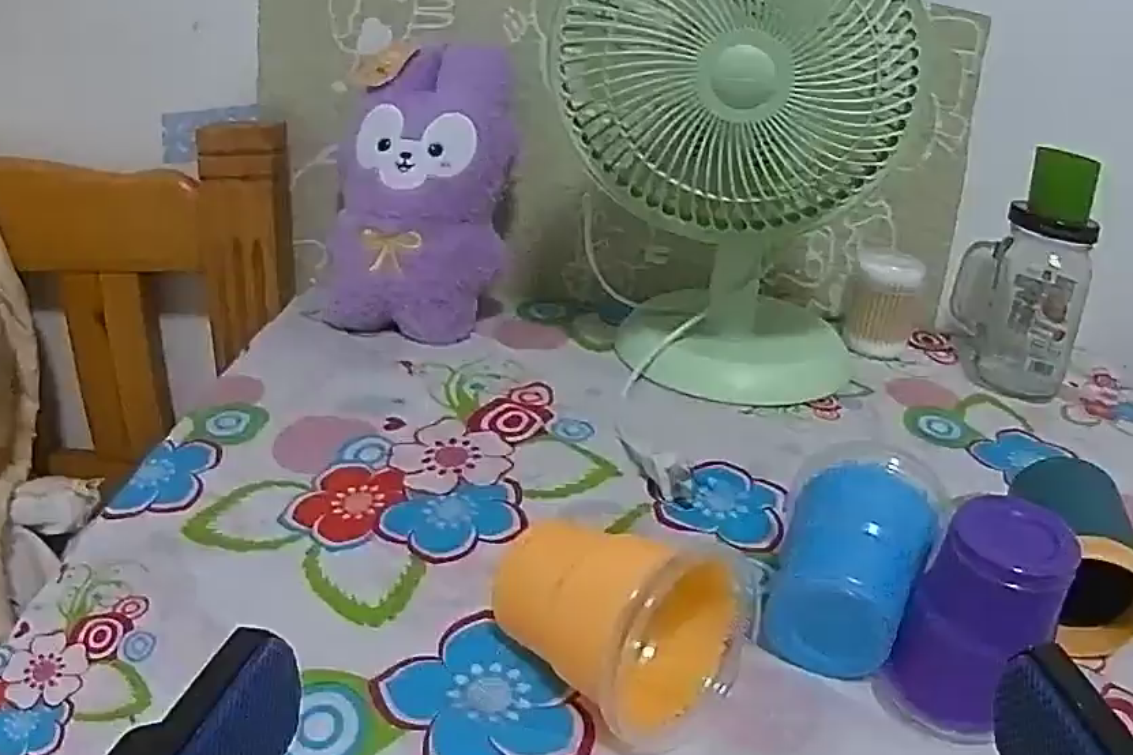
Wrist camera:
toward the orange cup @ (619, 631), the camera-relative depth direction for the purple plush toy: closer
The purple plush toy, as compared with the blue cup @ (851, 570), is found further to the left in the image.
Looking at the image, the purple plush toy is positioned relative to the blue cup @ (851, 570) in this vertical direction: up.
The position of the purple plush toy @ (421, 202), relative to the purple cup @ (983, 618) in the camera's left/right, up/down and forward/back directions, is 0.275 meters left, 0.214 meters up and 0.281 meters forward.
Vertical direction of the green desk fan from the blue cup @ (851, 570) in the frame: up
